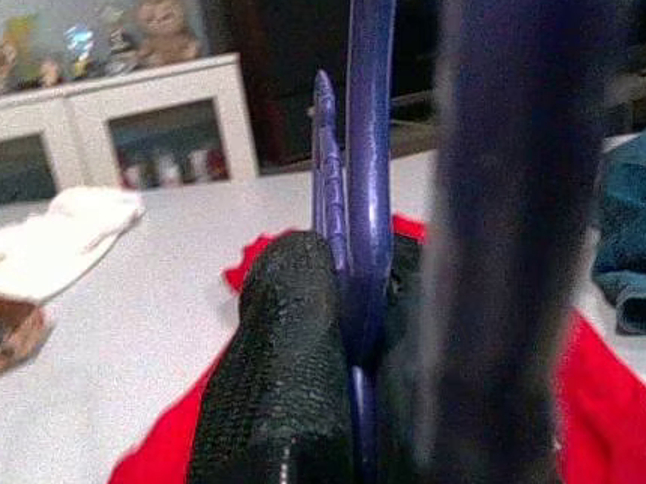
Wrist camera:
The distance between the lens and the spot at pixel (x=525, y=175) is 5 centimetres.
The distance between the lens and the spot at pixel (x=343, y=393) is 6 centimetres.
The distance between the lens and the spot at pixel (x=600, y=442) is 29 centimetres.
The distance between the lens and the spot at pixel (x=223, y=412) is 6 centimetres.
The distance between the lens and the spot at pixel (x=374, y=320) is 7 centimetres.
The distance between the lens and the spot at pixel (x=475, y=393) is 6 centimetres.
